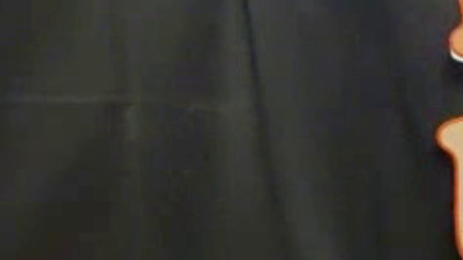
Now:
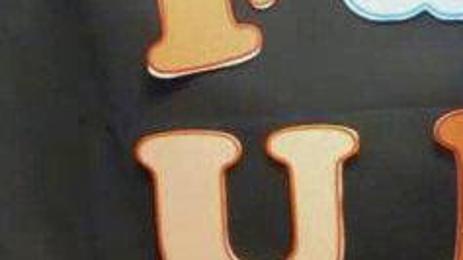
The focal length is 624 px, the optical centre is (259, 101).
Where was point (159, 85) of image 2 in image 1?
[460, 69]
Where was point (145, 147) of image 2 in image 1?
[447, 131]
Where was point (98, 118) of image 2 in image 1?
[396, 102]
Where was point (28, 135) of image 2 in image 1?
[324, 121]
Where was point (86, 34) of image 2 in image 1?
[382, 19]
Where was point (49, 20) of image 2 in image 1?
[342, 6]
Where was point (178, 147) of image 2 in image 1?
out of view
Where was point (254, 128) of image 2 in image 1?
out of view
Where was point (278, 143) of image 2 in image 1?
out of view
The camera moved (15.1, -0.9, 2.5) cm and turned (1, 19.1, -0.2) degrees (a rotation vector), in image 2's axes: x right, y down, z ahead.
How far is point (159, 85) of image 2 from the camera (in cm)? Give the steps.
Same point in image 1: (460, 69)
Lens distortion: too large to triangulate
Estimated depth: about 99.6 cm
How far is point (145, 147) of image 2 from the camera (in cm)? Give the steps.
Same point in image 1: (447, 131)
Lens distortion: too large to triangulate
Estimated depth: about 98.9 cm
